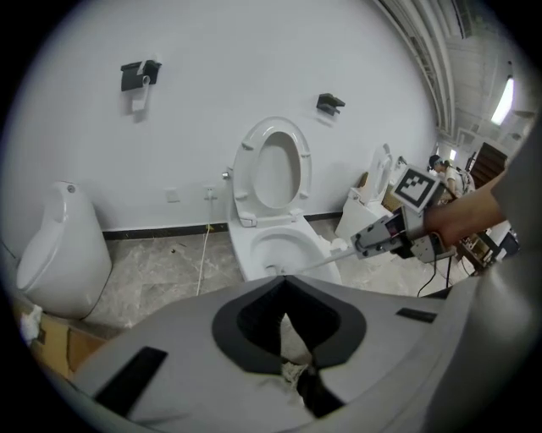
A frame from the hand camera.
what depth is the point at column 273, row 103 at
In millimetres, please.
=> 583 millimeters.
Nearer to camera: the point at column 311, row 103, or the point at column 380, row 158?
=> The point at column 311, row 103.
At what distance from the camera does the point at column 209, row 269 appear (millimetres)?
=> 683 millimeters.
